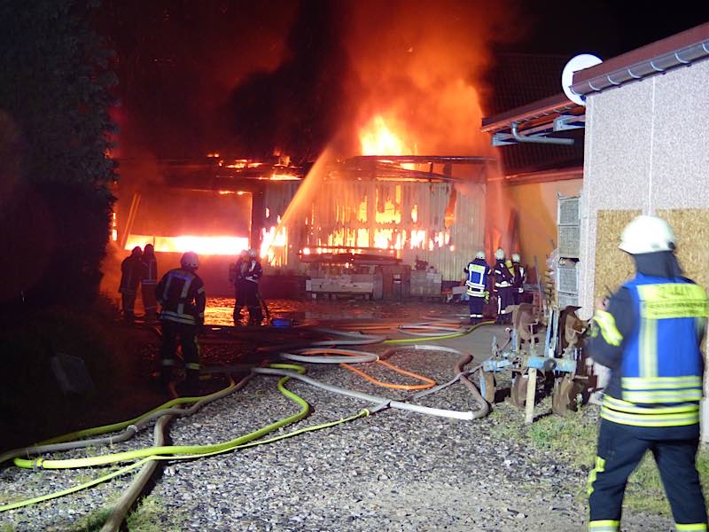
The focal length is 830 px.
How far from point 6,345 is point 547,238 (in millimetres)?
15111

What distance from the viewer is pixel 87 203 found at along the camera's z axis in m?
10.1

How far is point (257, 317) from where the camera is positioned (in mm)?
15242

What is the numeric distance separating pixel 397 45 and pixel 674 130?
23670 millimetres

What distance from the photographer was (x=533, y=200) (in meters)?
21.6

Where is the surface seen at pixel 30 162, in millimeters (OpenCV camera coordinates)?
(-3747, -1194, 9641)

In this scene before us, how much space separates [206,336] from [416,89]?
55.4 ft

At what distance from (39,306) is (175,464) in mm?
4688

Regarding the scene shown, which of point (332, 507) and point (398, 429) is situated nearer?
point (332, 507)

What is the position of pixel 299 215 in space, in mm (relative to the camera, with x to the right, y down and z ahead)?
(-1456, -1339, 21906)

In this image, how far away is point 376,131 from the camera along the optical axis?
26.5 metres

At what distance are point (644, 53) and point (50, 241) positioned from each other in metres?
6.87

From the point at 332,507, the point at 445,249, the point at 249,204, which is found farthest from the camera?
the point at 249,204

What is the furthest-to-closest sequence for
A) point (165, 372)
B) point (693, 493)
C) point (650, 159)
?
point (165, 372) > point (650, 159) > point (693, 493)

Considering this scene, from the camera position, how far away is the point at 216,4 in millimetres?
28953

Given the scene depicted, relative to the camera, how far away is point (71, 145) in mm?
9914

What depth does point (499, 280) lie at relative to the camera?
15.2m

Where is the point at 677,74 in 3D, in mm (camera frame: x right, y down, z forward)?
(2700, -1603, 6965)

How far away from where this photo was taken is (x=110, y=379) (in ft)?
29.4

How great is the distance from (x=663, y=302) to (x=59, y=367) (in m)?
6.28

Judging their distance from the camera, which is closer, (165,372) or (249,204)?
(165,372)

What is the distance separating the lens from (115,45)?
2405cm

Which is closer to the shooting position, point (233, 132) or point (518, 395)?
point (518, 395)
